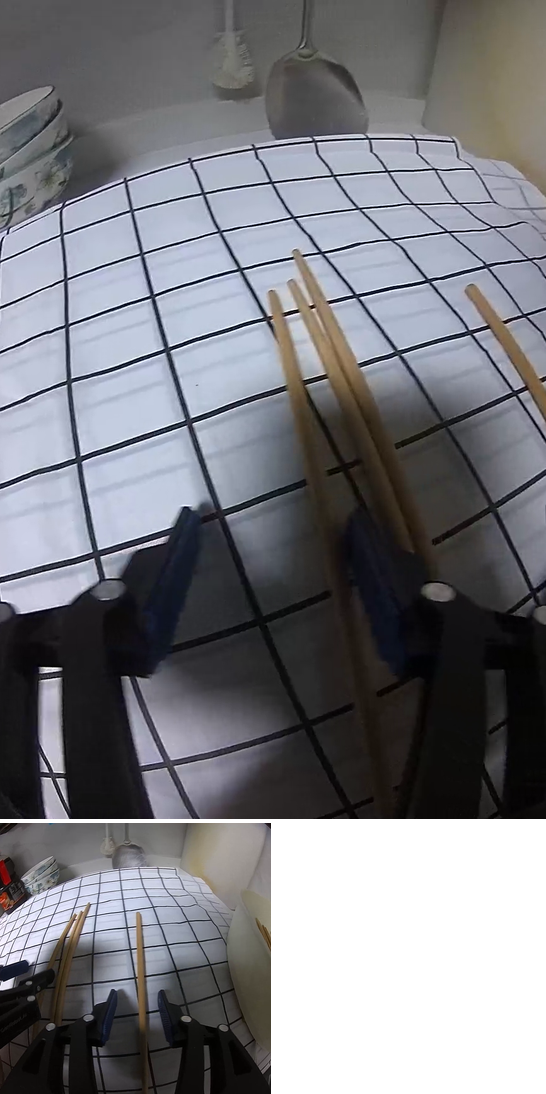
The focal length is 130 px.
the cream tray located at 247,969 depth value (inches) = 3.6
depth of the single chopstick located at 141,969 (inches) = 5.6
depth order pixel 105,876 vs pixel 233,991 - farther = pixel 105,876
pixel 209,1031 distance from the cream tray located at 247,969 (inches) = 3.1
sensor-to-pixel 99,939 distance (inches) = 6.6
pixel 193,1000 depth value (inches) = 4.7
